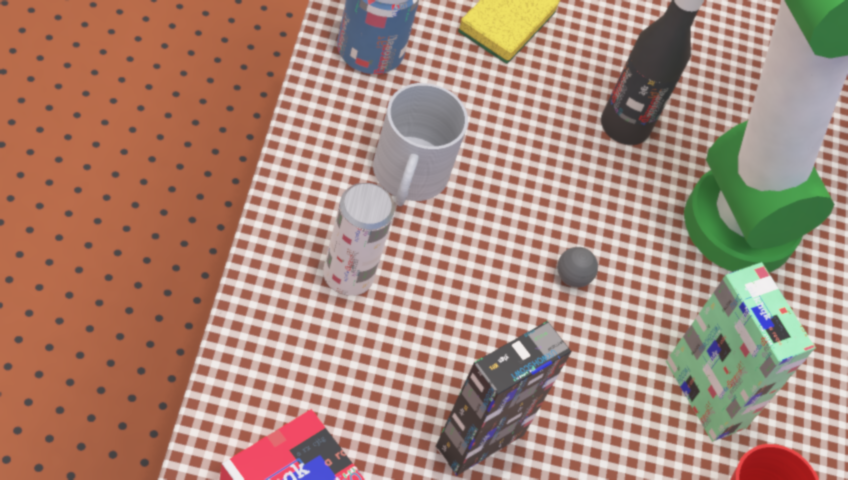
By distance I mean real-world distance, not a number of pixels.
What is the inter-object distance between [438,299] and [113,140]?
1.011m

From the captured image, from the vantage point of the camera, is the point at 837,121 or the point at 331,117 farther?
the point at 837,121

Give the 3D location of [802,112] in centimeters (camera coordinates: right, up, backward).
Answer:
(35.2, 11.9, -137.2)

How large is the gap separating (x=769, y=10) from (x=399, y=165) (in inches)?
22.69

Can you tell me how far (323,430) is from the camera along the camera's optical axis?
1.361 m

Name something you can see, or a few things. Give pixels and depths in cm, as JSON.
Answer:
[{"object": "box", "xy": [739, 351], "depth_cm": 139.0}, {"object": "can", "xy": [358, 238], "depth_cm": 140.1}]

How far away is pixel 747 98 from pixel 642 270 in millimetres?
294

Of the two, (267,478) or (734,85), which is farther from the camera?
(734,85)

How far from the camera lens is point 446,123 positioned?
1570mm

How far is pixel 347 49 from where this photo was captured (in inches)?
64.19

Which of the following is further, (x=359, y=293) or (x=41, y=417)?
(x=41, y=417)

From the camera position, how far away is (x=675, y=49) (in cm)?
153.7

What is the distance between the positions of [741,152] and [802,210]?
0.286 ft

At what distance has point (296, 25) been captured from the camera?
2.552 m

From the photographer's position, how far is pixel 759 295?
1.369 m

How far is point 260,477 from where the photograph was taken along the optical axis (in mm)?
1326

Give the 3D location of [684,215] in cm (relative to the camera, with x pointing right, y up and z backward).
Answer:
(28.6, 2.7, -162.2)

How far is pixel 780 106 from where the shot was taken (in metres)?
1.378
